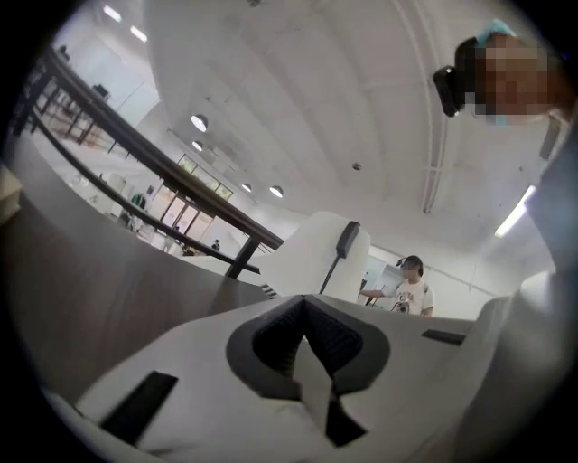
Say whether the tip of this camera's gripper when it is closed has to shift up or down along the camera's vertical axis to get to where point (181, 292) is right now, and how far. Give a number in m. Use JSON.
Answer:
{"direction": "down", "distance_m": 0.104}

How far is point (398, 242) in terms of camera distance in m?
2.83

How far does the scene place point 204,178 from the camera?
433.9 cm

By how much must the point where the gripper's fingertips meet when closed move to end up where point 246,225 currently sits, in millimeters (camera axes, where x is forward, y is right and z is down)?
(494, -228, -74)

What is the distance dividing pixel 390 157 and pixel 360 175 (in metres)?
0.98

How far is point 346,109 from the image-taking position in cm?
182.6

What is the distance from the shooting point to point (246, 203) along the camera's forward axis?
5553 millimetres

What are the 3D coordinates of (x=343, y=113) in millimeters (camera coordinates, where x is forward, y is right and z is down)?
(1920, 882, -2085)

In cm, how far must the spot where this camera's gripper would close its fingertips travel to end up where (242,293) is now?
48.1

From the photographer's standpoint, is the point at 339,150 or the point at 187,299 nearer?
the point at 187,299

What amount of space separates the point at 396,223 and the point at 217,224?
5.62m

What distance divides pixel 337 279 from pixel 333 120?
302.7 cm

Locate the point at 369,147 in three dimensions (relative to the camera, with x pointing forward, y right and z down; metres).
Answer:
(2.254, 1.490, -1.624)

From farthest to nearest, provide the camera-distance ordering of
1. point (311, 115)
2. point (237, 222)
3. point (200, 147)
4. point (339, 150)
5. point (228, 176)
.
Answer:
1. point (228, 176)
2. point (200, 147)
3. point (339, 150)
4. point (311, 115)
5. point (237, 222)

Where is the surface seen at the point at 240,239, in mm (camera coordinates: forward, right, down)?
(4788, -1955, 334)

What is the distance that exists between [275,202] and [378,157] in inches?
150.14

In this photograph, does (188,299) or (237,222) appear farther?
(237,222)

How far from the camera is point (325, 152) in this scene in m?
3.07

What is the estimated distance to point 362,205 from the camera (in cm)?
357.0

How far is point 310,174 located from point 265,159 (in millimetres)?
1535

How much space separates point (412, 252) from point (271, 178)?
502.6 centimetres

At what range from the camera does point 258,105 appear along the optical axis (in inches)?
97.30

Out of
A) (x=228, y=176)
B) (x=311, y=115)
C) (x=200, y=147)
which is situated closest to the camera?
(x=311, y=115)

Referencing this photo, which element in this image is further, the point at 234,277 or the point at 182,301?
the point at 234,277

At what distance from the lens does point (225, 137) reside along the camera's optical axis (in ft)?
12.21

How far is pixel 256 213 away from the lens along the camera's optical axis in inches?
212.74

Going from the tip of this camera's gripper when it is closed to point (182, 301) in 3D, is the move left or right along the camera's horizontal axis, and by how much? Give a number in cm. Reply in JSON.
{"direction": "left", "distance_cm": 26.9}
